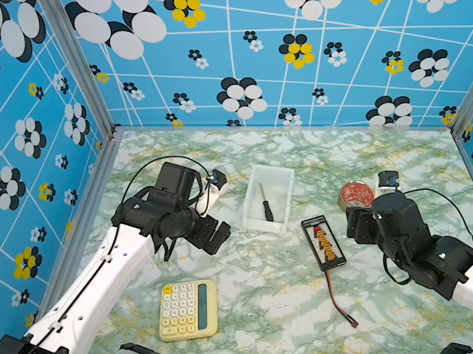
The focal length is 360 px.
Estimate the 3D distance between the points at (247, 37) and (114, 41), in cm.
37.3
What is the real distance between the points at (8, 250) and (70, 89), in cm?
48.4
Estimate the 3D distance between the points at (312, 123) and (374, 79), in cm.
25.2
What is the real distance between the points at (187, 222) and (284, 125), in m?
0.683
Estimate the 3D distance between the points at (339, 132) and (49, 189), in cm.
87.6
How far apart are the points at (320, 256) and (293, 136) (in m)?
0.433
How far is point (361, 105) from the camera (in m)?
1.202
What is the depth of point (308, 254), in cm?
94.2
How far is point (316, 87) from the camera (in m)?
1.148
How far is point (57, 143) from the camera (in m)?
0.965
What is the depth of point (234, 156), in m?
1.157
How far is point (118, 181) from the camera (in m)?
1.093
